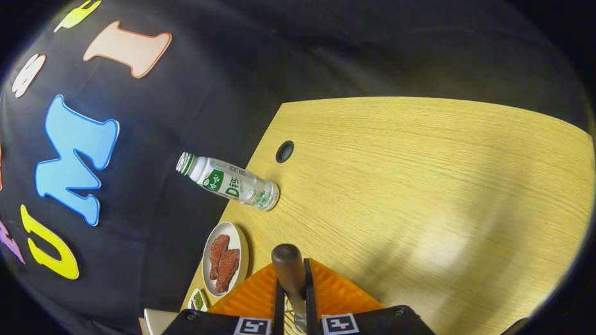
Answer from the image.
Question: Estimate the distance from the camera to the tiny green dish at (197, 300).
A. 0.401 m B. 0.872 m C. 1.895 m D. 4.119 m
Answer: A. 0.401 m

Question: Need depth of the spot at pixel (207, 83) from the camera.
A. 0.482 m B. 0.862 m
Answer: A. 0.482 m

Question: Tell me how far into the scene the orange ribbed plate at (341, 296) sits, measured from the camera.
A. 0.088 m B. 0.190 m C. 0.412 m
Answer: A. 0.088 m

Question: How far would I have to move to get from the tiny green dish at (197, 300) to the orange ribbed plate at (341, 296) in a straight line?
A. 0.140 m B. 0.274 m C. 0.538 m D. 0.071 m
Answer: C. 0.538 m

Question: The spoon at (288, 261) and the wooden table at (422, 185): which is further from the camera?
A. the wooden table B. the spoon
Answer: A. the wooden table

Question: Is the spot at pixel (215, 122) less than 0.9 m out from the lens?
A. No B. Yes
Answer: B. Yes

